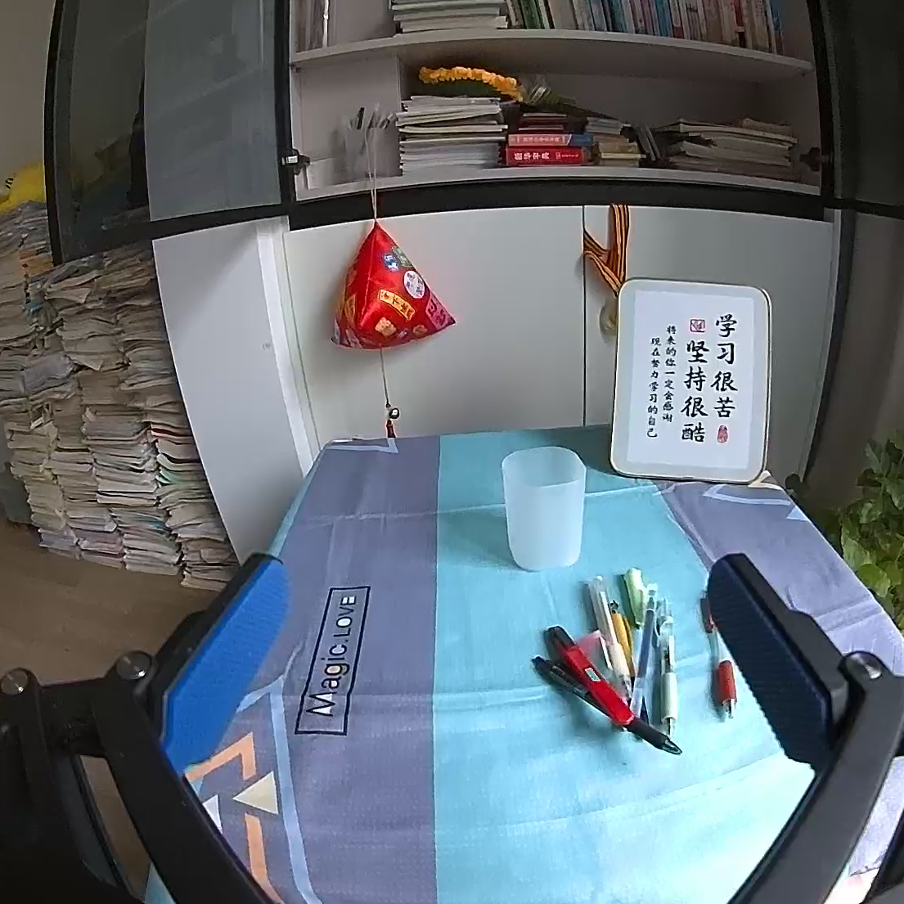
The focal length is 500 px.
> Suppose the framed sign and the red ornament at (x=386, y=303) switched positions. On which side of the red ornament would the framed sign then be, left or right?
left
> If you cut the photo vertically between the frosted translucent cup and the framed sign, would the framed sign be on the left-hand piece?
no
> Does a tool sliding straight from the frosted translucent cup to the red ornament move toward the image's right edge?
no
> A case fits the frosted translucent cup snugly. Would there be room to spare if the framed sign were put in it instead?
no
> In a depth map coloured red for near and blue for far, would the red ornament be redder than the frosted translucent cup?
no
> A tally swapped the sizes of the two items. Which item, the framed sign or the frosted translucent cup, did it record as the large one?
the frosted translucent cup
